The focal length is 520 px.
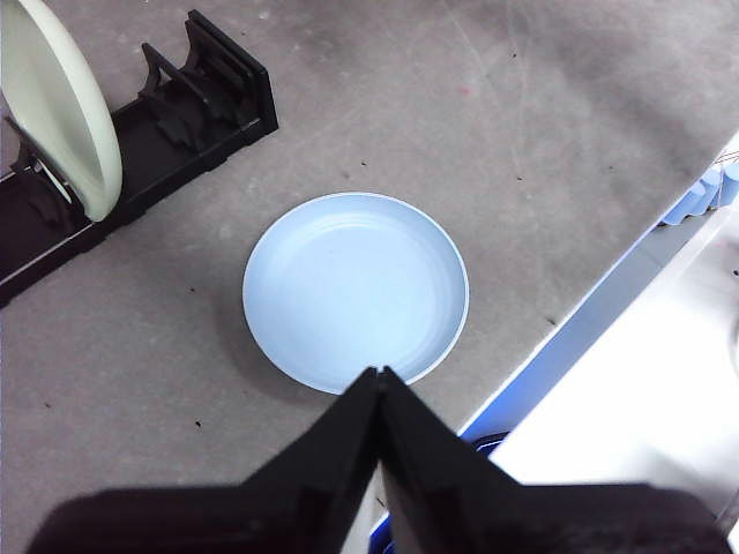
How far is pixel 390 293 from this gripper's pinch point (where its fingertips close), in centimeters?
35.6

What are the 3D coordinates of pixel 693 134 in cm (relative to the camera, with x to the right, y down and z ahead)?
(35.1, -16.0, 58.8)

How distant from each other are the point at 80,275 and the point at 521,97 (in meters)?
0.498

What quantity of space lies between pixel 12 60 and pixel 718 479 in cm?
70.2

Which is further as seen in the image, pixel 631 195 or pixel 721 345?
pixel 631 195

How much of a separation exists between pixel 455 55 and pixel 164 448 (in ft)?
1.722

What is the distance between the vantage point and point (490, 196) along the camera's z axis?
21.29 inches

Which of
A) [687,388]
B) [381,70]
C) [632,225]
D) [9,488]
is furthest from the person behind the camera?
[381,70]

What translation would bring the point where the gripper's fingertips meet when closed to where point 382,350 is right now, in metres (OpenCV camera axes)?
(0.003, 0.033, 0.331)

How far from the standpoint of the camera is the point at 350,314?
46.8cm

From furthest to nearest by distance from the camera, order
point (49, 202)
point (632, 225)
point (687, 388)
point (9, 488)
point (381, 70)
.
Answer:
point (381, 70)
point (632, 225)
point (49, 202)
point (687, 388)
point (9, 488)

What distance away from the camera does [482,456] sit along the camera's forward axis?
0.087 meters

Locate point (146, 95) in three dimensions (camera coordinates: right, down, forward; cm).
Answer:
(-24.2, -19.1, 55.1)

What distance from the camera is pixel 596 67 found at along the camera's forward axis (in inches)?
24.84

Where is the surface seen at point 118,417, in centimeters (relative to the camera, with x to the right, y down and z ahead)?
(-21.1, 11.4, 42.9)

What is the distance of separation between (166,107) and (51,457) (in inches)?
13.61

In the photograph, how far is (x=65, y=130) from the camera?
490 mm

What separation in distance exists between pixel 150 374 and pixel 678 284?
487 millimetres

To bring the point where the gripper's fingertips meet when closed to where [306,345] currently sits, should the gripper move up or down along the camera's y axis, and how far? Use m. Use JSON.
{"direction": "down", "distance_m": 0.029}

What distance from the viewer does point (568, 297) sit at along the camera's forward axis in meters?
0.491

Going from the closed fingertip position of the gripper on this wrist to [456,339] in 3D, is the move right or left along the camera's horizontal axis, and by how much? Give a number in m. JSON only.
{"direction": "right", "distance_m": 0.069}

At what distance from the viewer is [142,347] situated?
456mm

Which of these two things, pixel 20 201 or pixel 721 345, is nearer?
pixel 721 345

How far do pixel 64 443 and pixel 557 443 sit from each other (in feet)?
1.299

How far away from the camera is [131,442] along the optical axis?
0.421m

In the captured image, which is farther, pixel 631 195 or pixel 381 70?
pixel 381 70

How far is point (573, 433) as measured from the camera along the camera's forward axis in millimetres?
436
